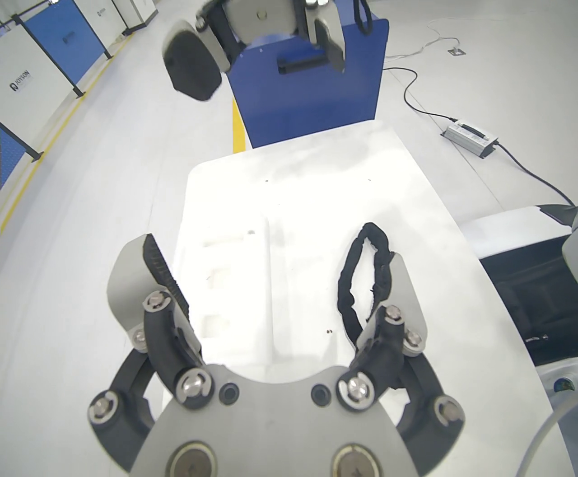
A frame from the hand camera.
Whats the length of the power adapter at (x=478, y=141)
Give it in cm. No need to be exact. 29
